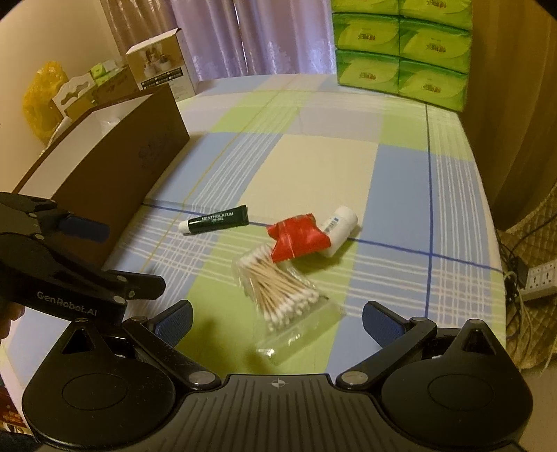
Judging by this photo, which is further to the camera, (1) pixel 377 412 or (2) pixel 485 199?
(2) pixel 485 199

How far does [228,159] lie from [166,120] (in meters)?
0.126

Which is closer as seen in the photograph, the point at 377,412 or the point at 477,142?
the point at 377,412

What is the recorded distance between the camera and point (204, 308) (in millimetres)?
237

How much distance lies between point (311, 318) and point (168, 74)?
2.026 feet

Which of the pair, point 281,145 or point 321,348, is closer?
point 321,348

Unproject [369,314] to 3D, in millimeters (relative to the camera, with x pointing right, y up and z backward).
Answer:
(48, -39, -124)

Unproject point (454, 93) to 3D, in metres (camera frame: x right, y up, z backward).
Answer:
(0.322, 0.264, -0.334)

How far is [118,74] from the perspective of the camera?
0.963 m

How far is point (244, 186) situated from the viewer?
32.6 cm

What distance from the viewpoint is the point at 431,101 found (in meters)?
0.375

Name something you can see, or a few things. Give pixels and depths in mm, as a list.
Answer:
- cotton swabs [279, 289]: 215 mm

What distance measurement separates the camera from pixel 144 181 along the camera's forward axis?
0.346m

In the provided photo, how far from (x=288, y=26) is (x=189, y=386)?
155.9cm

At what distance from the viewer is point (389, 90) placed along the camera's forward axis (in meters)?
0.413

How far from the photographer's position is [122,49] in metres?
1.296

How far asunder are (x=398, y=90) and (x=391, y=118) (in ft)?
0.334

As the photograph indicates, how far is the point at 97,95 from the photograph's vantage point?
34.21 inches
